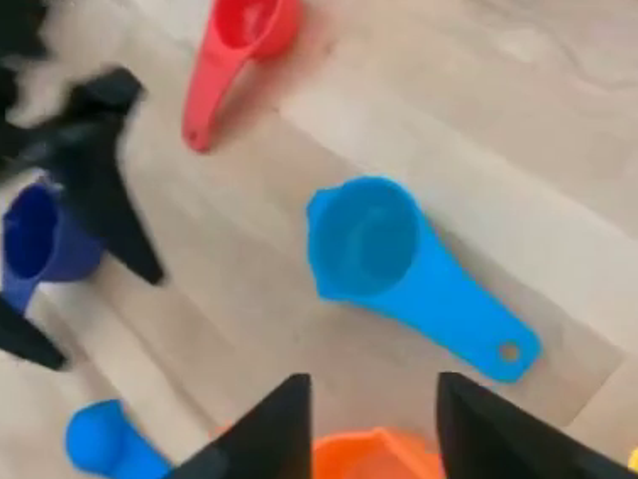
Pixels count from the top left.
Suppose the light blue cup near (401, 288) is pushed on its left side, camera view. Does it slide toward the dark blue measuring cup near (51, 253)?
no
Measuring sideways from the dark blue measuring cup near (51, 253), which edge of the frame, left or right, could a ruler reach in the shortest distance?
left
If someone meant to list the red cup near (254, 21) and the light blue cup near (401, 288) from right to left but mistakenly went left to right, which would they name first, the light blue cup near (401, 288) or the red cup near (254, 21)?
the red cup
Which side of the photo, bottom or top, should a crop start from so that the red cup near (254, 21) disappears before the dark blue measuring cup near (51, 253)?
top
